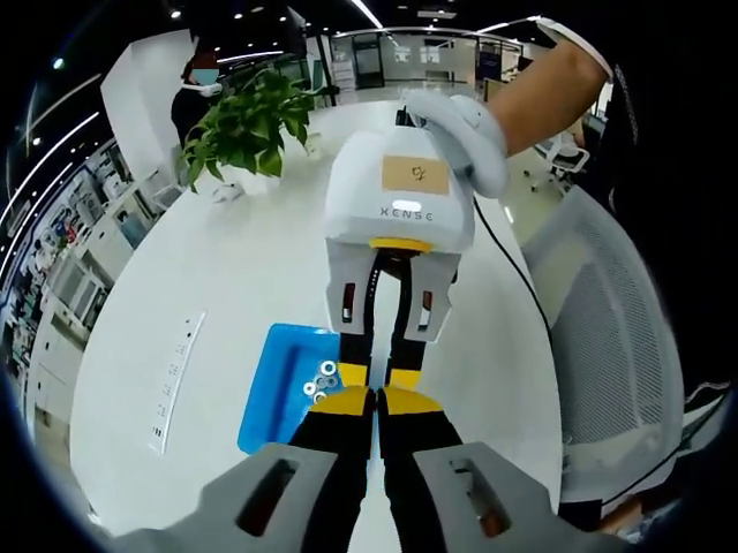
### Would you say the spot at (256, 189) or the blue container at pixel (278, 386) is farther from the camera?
The spot at (256, 189) is the more distant one.

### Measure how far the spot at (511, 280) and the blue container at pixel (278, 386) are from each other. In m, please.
About 0.378m.

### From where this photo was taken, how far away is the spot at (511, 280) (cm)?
Roughly 35.1cm.

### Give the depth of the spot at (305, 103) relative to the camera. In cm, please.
Roughly 47.3cm from the viewpoint.

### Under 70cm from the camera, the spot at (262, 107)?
yes

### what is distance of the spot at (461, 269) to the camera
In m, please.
Depth: 0.377m.

